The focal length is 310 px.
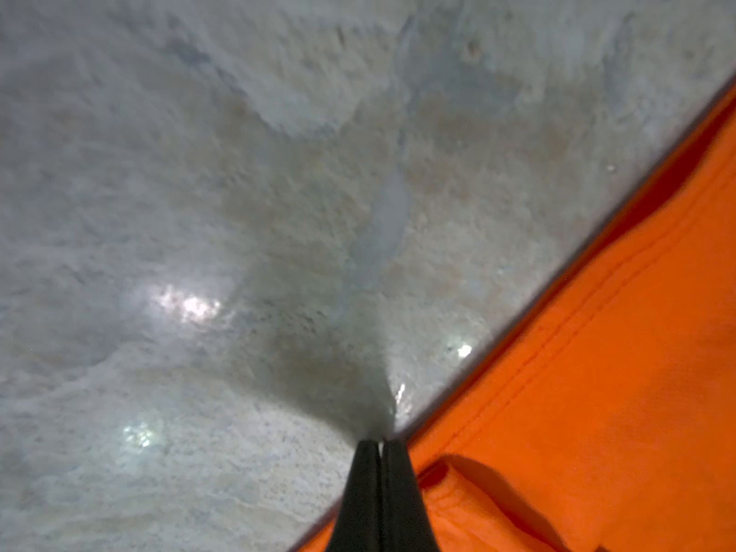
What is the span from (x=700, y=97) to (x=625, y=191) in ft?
0.080

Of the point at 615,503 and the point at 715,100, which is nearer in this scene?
the point at 715,100

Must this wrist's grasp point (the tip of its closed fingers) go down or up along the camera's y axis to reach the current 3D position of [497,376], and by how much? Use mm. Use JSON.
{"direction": "up", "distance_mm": 23}

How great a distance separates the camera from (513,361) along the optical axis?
92 mm

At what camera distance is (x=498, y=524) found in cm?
11.9

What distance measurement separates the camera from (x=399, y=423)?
0.317ft

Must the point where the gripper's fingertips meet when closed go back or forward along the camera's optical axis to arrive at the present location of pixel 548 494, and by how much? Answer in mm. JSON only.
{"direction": "forward", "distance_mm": 27}

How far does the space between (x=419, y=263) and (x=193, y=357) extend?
5.9 cm

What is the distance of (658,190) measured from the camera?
3.12 inches

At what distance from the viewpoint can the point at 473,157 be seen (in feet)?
0.226

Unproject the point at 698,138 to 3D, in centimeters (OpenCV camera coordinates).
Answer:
(8.4, -3.3, 7.5)

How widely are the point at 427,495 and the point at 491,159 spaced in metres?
0.101

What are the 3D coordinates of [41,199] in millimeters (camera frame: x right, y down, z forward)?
(-60, -13, 59)

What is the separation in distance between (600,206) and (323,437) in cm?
9.8

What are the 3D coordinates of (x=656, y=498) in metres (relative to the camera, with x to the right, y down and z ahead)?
(0.143, 0.103, 0.145)

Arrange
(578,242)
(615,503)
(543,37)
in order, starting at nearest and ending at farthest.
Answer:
(543,37), (578,242), (615,503)

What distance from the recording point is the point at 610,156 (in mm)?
74

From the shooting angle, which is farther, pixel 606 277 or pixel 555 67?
pixel 606 277

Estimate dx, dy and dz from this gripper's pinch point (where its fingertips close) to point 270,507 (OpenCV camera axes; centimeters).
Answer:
(-3.6, 1.9, 0.8)

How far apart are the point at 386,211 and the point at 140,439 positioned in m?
0.085

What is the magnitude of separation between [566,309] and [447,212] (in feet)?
0.159

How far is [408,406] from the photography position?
94mm

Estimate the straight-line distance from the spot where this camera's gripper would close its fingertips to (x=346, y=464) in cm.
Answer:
1.3

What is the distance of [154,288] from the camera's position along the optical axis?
0.069 meters

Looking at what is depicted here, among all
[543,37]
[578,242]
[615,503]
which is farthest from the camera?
[615,503]

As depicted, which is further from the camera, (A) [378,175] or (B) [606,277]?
(B) [606,277]

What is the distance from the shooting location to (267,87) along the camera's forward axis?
0.189 ft
